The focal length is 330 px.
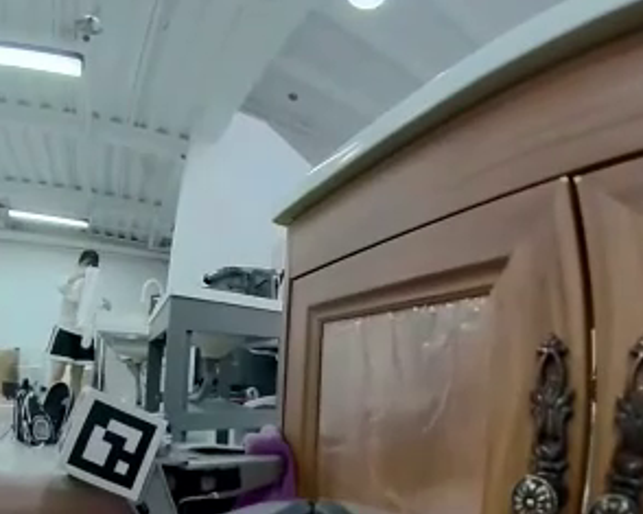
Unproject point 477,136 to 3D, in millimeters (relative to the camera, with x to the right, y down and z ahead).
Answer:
(96, -79, 200)

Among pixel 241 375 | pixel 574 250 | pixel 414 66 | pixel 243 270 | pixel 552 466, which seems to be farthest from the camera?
pixel 414 66

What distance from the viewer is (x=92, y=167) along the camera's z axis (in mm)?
3700

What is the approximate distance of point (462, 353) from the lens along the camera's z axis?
17.8 cm

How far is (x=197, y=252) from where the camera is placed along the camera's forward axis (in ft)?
9.796

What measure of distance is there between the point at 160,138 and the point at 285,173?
1726 mm

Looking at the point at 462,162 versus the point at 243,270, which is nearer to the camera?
the point at 462,162

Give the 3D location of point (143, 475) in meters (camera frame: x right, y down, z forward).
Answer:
(-0.129, 0.148, 0.180)

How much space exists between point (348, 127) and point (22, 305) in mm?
7414

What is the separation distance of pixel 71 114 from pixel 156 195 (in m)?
1.776

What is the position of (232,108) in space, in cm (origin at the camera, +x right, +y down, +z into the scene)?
(-72.2, -126.6, 273.4)

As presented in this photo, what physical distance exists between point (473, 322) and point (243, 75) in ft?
9.059

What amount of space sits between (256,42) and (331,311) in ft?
8.209

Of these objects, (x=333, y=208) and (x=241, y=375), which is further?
(x=241, y=375)

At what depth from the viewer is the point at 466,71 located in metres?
0.199

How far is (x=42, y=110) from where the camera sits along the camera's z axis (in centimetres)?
262.2

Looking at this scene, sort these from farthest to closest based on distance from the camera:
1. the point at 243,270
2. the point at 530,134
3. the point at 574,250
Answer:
the point at 243,270, the point at 530,134, the point at 574,250

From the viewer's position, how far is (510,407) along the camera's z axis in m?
0.141

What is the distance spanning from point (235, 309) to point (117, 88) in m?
2.918

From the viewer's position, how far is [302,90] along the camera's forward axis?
683.0 cm

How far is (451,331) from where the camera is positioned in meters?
0.188

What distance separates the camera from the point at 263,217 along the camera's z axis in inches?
155.54

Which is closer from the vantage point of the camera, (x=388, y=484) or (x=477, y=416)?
(x=477, y=416)
